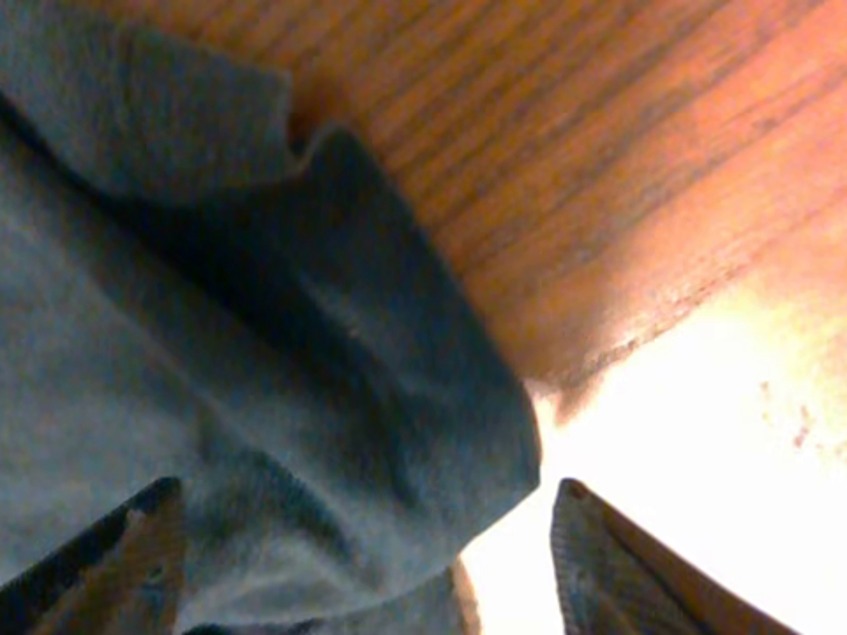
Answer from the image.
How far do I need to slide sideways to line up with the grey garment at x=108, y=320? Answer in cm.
4.8 centimeters to the left, roughly.

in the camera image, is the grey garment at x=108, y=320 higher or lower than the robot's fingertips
In the camera image, the grey garment at x=108, y=320 appears higher than the robot's fingertips.

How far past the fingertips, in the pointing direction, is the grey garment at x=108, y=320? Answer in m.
0.024 meters.

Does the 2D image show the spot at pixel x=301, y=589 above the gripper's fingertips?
No.

